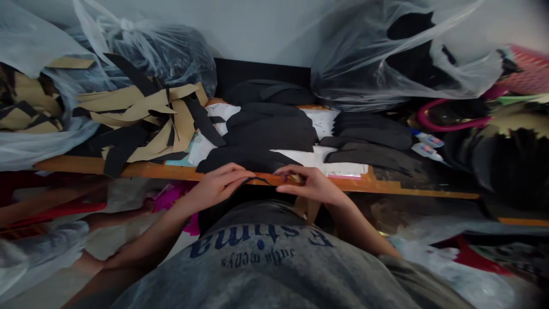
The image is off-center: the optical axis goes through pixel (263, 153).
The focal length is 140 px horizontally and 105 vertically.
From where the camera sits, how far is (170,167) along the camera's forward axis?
1.188 ft

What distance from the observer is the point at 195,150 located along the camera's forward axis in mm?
378

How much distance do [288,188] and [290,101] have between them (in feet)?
1.258

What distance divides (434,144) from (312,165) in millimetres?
419

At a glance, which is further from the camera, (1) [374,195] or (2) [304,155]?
(1) [374,195]

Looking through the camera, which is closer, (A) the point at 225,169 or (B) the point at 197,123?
(A) the point at 225,169

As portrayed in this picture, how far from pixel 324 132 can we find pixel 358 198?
914 mm

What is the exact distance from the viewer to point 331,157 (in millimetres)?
386

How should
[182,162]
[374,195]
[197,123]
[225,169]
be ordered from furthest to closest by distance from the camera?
[374,195] > [197,123] > [182,162] > [225,169]

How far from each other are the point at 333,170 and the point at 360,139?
0.149 m

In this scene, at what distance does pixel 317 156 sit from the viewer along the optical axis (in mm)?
394

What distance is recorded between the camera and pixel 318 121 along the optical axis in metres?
0.438

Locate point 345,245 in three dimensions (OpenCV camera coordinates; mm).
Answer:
(118, 177, 195)

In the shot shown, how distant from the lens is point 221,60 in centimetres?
56.8

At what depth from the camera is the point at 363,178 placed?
15.12 inches

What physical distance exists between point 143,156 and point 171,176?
0.318 ft

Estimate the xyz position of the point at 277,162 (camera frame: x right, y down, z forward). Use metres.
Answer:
(0.036, 0.032, 0.374)

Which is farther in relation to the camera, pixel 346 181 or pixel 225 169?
pixel 346 181

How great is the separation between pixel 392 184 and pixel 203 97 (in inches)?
25.49

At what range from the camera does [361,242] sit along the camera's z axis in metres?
0.246

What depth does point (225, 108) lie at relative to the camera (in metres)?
0.435

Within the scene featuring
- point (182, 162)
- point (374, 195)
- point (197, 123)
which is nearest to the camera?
point (182, 162)

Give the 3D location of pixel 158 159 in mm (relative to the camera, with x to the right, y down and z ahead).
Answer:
(-283, 21, 362)
